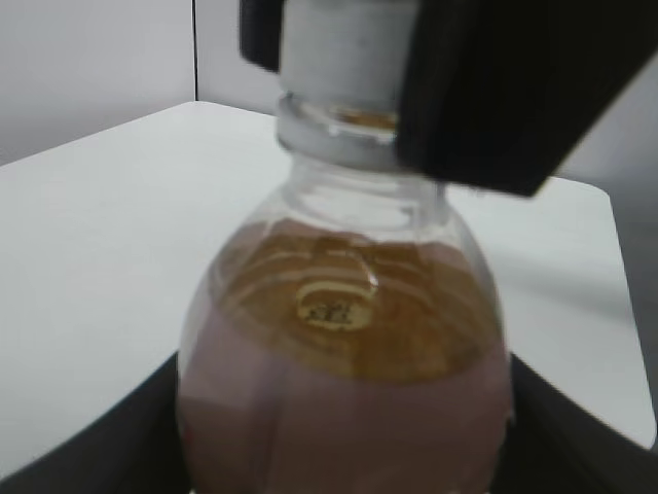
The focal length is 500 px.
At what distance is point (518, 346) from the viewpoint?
1.050ft

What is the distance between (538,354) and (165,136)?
1.476 feet

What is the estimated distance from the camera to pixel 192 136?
586mm

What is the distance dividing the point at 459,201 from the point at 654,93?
0.223 m

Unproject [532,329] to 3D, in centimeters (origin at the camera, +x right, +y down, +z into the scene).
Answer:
(13.4, 6.6, 33.5)

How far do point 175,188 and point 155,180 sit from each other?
0.026m

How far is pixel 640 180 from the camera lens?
0.540 meters

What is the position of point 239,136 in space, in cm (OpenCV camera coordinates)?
(-10.6, -11.1, 59.8)

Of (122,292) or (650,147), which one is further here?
(650,147)

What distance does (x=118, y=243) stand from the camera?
37.8 cm

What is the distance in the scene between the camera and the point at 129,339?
11.51 inches

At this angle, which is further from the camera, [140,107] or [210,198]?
[140,107]

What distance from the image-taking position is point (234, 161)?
0.534 metres

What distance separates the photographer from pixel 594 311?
1.184ft

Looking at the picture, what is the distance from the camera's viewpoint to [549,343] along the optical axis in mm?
326

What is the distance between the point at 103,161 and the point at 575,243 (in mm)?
449

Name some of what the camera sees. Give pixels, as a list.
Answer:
- bottle (339, 341)
- cap (344, 53)

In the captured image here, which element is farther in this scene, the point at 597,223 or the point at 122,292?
the point at 597,223
